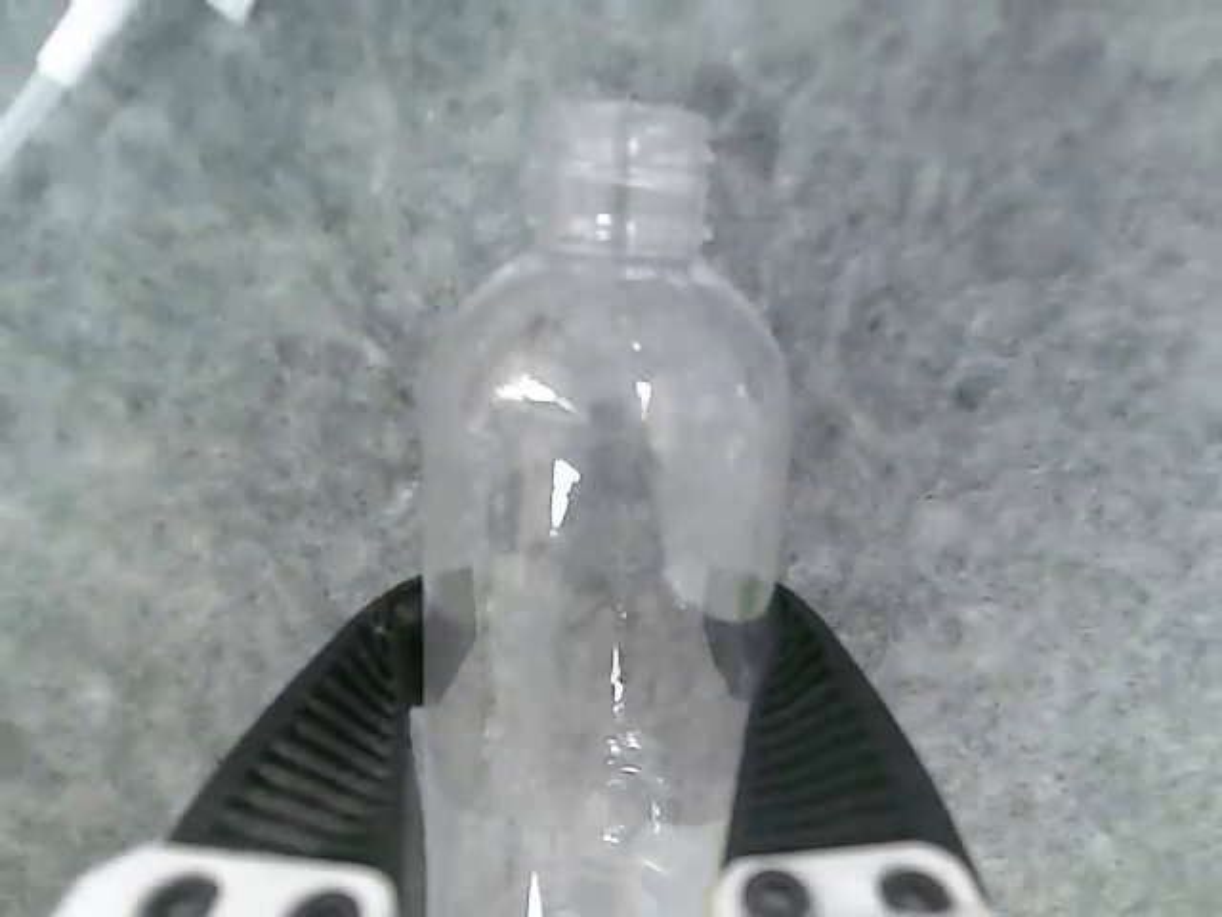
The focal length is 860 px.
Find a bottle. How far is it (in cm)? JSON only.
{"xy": [604, 390], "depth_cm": 11.9}
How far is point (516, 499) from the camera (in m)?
0.122
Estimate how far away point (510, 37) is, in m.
0.114
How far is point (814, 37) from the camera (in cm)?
11.8
